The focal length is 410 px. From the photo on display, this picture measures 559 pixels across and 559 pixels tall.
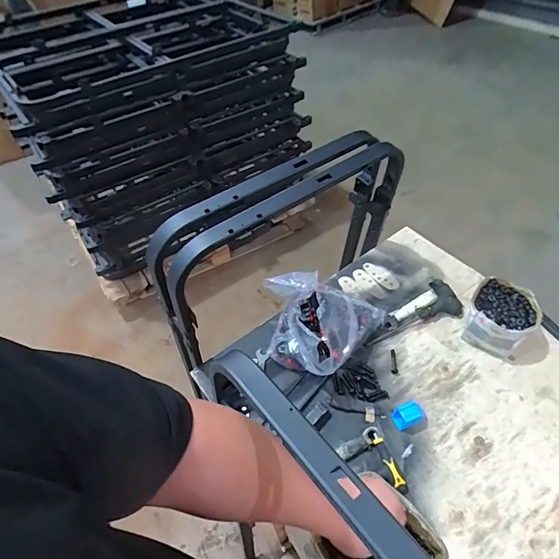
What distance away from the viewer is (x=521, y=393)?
718 millimetres

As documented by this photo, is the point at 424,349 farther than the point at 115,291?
No

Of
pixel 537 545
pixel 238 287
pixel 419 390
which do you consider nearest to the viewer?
pixel 537 545

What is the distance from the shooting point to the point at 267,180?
66.1cm

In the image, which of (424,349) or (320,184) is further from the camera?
(424,349)

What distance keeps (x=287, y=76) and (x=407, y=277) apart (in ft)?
3.610

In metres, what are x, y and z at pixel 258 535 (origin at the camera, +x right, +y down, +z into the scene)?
(-0.062, 0.741, 1.197)

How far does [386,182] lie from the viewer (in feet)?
2.652

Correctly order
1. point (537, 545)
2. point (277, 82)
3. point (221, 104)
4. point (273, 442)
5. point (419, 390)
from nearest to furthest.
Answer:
point (273, 442) → point (537, 545) → point (419, 390) → point (221, 104) → point (277, 82)

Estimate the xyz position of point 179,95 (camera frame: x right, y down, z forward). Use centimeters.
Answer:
(-32.8, -60.3, 135.5)

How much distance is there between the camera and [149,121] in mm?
1376

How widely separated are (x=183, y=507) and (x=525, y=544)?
0.498 metres

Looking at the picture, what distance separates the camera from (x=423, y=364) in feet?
2.495

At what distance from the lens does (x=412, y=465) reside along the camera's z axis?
64.8 cm

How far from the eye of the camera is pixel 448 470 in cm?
64.1

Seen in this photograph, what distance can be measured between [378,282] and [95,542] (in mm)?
748

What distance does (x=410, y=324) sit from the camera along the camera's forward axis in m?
0.812

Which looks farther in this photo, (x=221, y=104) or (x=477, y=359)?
(x=221, y=104)

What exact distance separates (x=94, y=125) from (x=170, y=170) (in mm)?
303

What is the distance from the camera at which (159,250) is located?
615mm

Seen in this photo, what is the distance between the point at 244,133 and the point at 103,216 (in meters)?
0.641

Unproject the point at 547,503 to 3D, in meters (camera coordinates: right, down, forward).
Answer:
(0.394, 0.329, 0.608)

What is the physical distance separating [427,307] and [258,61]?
1.208m
